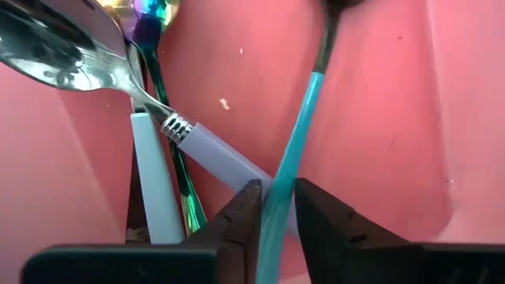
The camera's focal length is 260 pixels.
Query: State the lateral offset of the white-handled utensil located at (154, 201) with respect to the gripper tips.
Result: About 5.1 cm to the left.
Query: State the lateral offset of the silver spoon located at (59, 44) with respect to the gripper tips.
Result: About 7.2 cm to the left.
